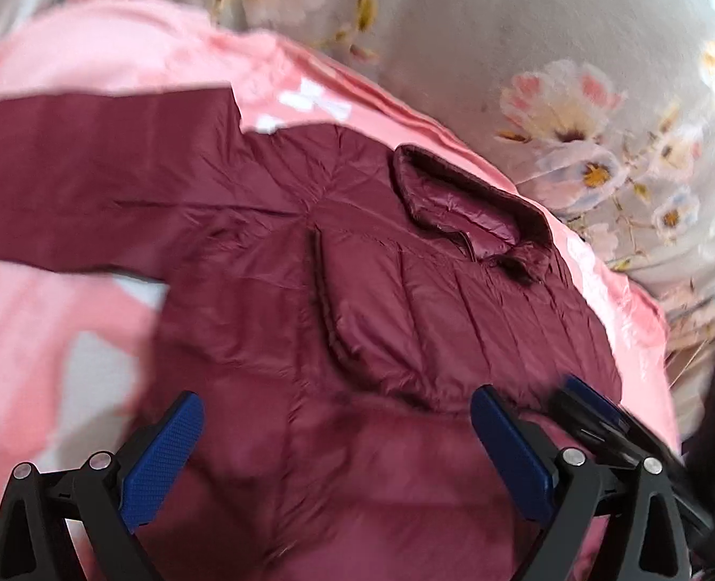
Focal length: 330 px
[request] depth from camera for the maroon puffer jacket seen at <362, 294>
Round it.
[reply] About 22 cm.
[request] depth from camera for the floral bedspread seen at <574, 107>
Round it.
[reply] About 35 cm.
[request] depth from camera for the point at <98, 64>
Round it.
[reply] About 18 cm.
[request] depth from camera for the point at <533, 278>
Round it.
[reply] About 36 cm.
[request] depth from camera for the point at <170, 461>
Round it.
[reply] About 8 cm.
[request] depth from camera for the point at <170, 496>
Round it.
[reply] About 10 cm.
